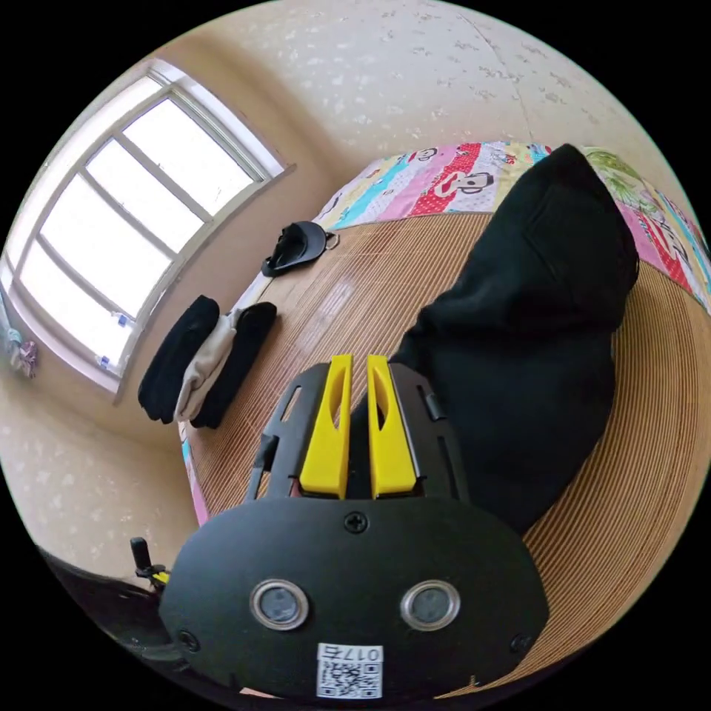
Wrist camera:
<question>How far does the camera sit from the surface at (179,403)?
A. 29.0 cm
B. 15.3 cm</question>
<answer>A</answer>
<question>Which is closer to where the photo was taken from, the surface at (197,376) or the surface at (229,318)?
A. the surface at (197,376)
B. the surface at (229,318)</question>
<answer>A</answer>
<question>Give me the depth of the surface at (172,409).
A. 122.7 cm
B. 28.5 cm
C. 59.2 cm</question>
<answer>B</answer>
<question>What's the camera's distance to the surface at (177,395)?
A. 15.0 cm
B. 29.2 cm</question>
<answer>B</answer>
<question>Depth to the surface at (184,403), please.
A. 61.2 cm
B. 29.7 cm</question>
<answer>B</answer>
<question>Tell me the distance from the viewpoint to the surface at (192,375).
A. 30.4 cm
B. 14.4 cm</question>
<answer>A</answer>
